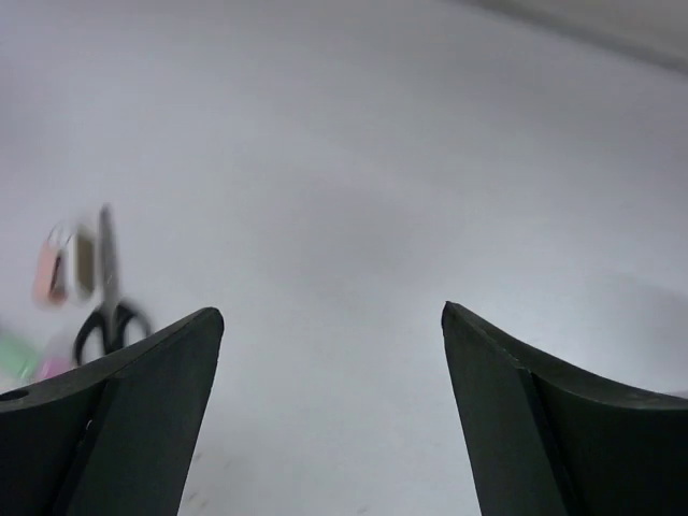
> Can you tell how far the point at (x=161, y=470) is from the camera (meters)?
I'd say 0.100m.
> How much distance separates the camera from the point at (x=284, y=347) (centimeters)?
It's 34.0cm away.
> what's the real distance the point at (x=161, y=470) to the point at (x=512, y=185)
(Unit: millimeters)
They're about 348mm apart.
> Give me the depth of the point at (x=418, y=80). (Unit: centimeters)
The point at (x=418, y=80) sits about 41.1cm away.
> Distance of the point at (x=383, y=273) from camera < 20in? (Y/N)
Y
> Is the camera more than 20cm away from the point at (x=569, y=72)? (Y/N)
Y
